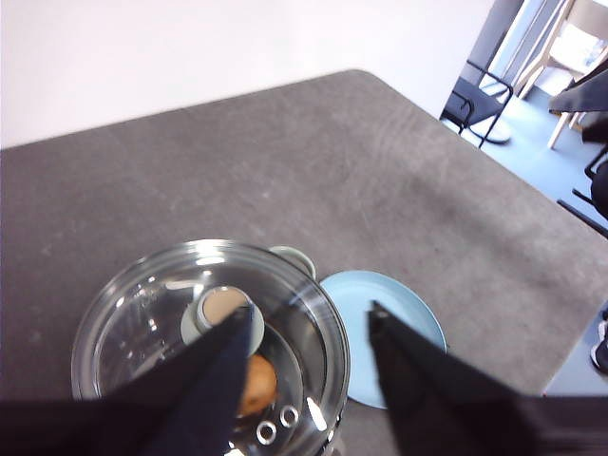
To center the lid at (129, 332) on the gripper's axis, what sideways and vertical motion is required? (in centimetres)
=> left: 17.2 cm, down: 16.4 cm
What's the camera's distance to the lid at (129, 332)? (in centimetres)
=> approximately 41.1 cm
